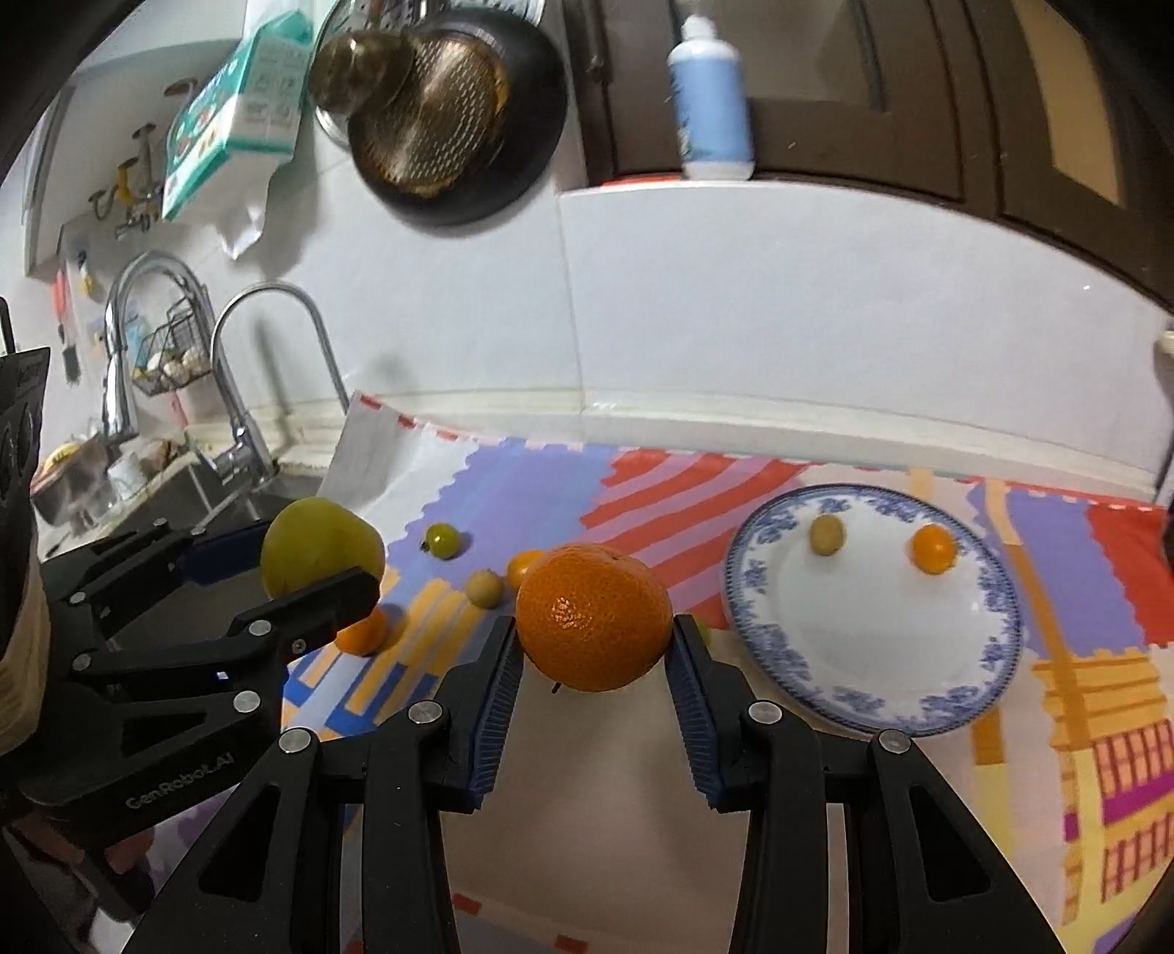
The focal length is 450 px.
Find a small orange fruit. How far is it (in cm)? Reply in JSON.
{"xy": [593, 610], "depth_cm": 10.1}
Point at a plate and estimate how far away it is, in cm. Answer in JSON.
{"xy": [878, 643], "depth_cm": 22.1}
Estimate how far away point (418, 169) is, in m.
0.283
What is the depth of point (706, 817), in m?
0.166
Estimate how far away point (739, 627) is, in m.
0.238
